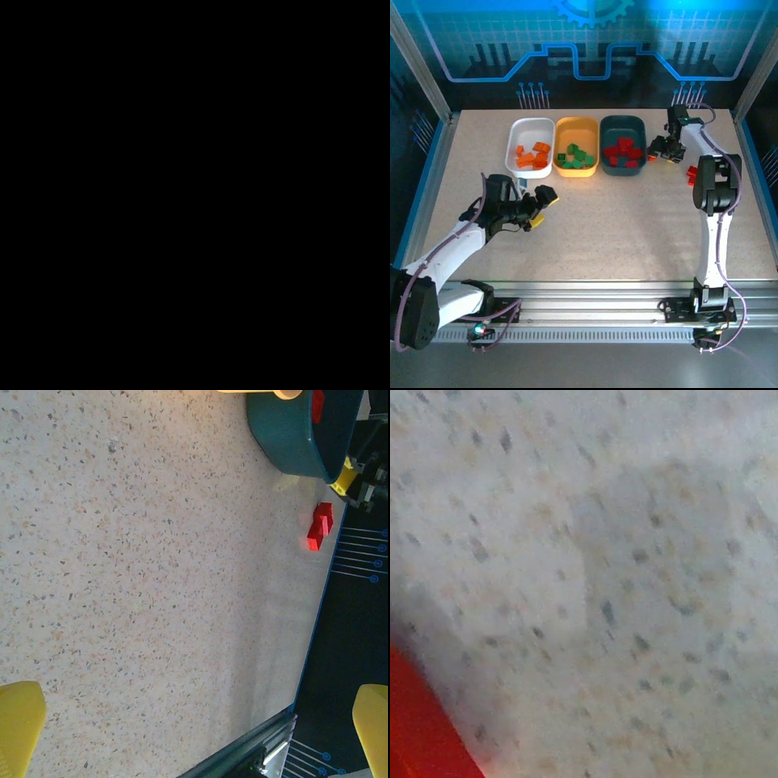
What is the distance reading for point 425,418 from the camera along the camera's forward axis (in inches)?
3.99

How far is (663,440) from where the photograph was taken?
0.319ft

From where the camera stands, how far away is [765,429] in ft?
0.31

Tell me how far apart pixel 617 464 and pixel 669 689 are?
1.71 inches

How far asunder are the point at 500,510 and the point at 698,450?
3.8cm

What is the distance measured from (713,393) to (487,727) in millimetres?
76

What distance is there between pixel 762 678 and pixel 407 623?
71 mm

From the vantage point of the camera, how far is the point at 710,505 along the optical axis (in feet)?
0.32

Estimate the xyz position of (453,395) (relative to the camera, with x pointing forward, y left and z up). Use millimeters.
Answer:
(100, 25, 36)

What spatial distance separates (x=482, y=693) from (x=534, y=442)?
0.05 metres

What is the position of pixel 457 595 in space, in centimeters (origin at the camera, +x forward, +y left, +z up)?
(10.4, 2.6, -0.2)

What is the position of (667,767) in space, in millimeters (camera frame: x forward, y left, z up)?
(103, -17, -37)

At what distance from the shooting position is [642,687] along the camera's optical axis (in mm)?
102

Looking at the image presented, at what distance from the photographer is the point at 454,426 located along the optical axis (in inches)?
3.97

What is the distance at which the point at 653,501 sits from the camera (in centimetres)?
9.9

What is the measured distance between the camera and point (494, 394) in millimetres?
99

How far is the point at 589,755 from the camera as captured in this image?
105mm

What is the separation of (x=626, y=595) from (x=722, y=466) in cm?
2.8
